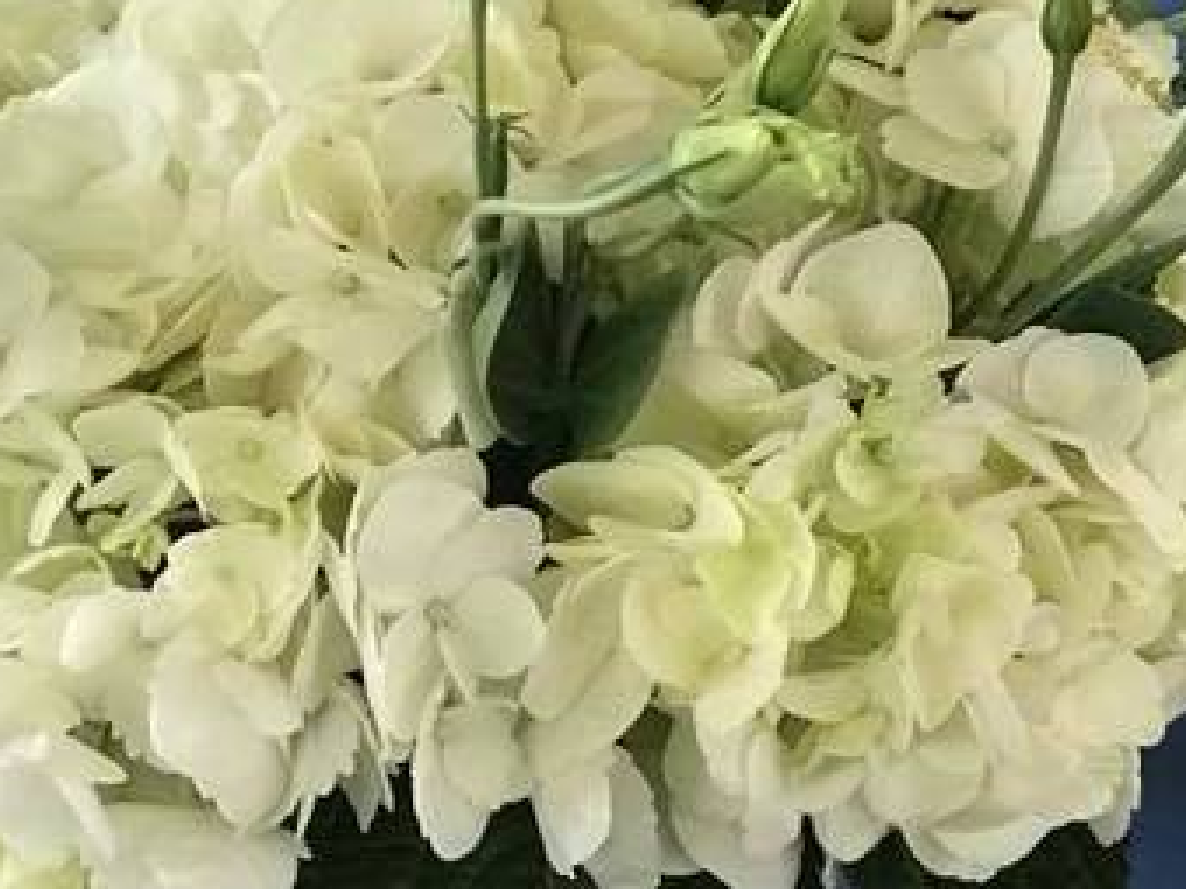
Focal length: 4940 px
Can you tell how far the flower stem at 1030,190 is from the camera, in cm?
The flower stem at 1030,190 sits about 89.1 cm away.

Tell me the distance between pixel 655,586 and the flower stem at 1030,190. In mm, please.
I'd say 98 mm.

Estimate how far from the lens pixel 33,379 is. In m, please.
Looks like 0.860 m.

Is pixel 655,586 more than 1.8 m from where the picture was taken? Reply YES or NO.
NO.

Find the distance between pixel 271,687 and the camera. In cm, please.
The camera is 87.2 cm from pixel 271,687.

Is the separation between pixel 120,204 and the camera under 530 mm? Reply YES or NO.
NO.

